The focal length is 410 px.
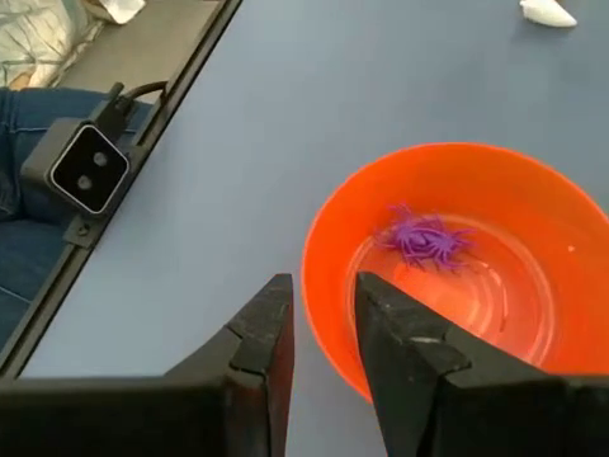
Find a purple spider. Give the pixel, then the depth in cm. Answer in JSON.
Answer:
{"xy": [425, 239], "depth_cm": 20.5}

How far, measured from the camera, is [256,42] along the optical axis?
0.316 meters

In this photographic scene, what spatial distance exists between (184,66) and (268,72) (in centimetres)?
7.0

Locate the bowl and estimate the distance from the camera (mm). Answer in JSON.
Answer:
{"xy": [471, 292], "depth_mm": 194}

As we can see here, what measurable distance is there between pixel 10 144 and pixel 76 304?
0.352 meters

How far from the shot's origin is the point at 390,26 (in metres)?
0.294

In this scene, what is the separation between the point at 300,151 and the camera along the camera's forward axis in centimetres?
25.7

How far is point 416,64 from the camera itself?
27.1cm

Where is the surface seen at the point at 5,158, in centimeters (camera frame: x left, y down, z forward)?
(35.3, -8.3, 46.3)

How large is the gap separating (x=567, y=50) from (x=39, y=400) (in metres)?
0.307

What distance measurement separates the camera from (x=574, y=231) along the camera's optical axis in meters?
0.168

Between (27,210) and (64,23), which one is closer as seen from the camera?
(27,210)

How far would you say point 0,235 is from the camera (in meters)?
0.414

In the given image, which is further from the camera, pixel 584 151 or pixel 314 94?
pixel 314 94

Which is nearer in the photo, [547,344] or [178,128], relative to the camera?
[547,344]

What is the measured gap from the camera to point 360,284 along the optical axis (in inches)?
3.84

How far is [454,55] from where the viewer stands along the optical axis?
0.880 ft

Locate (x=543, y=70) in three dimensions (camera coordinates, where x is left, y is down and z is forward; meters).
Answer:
(-0.140, -0.093, 0.248)
